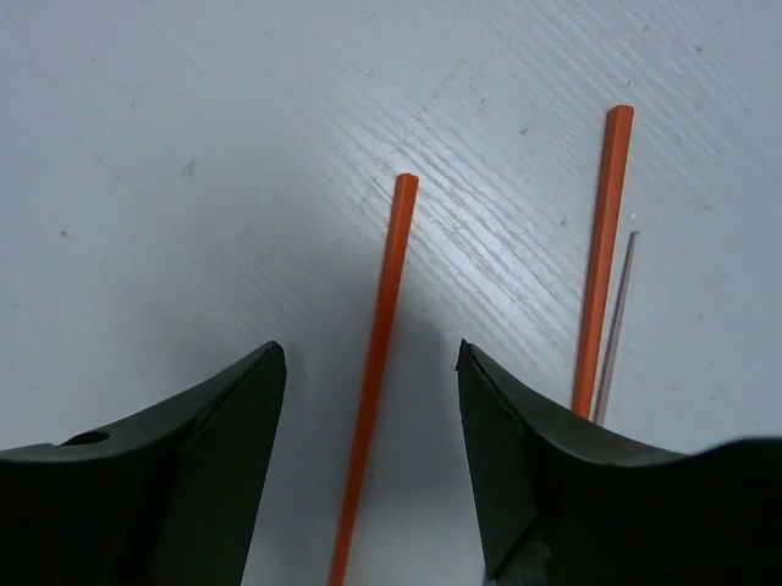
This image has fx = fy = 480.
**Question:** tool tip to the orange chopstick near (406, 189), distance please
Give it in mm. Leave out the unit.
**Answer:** 59

